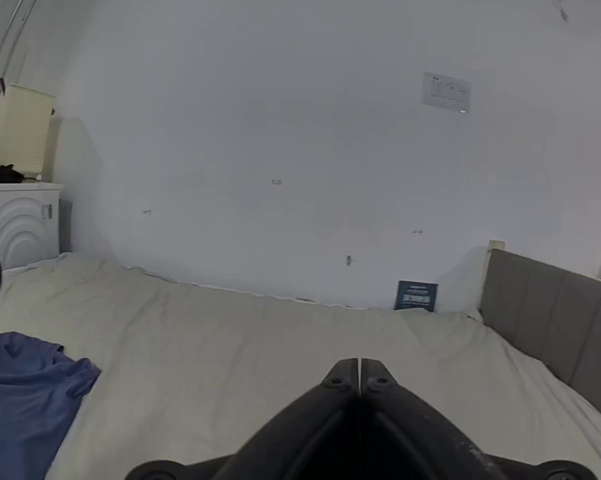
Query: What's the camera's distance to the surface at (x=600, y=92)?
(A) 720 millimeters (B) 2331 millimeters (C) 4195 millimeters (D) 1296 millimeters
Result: A
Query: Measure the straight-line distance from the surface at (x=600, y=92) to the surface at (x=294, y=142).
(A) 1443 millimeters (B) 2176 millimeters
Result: A
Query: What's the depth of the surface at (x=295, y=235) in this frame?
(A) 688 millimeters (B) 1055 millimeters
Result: B
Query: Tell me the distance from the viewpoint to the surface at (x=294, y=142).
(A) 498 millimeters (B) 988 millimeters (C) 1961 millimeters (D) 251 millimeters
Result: B
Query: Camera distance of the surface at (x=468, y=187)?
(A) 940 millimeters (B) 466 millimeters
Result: A
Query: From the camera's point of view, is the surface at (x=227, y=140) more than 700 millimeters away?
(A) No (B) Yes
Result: B
